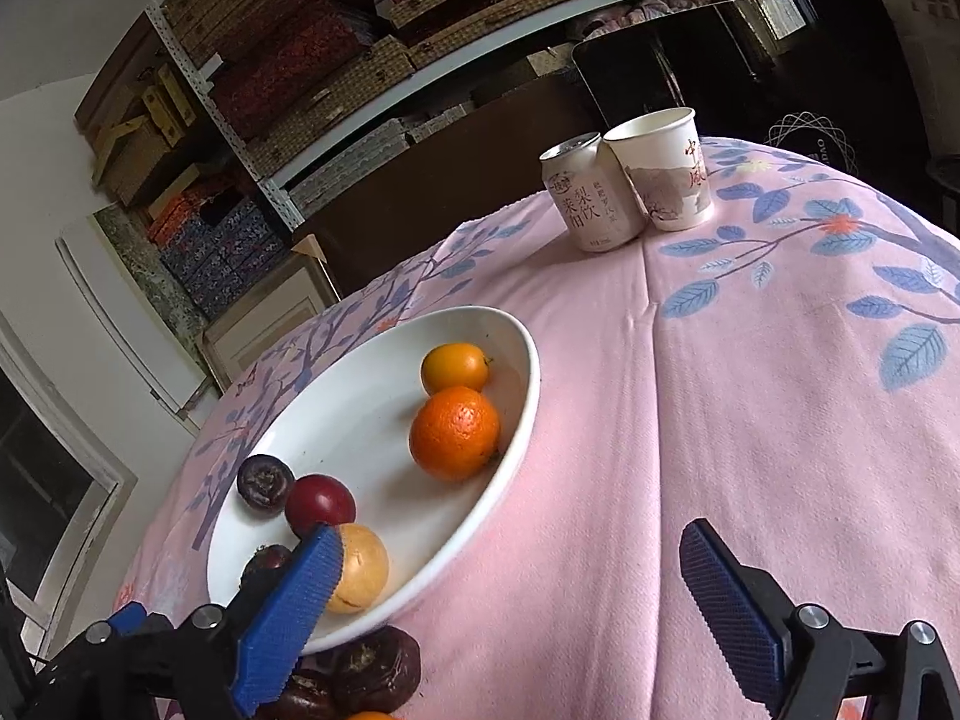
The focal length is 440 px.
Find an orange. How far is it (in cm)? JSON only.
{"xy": [456, 423], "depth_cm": 19.3}
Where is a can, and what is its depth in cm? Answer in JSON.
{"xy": [583, 177], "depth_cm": 29.8}
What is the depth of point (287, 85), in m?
0.80
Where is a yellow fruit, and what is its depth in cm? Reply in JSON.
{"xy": [452, 365], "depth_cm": 25.1}
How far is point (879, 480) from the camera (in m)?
0.11
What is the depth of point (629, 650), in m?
0.12
